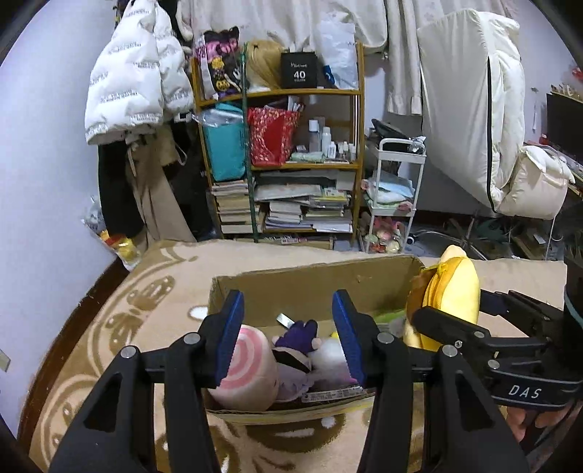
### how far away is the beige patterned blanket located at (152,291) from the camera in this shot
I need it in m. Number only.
0.371

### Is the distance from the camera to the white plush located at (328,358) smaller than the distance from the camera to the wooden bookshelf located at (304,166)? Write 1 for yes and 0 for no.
1

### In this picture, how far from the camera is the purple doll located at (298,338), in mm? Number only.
234

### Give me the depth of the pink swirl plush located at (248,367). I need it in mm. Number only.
151

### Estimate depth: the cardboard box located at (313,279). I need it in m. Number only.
0.250

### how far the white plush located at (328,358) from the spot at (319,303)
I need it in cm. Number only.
8.1

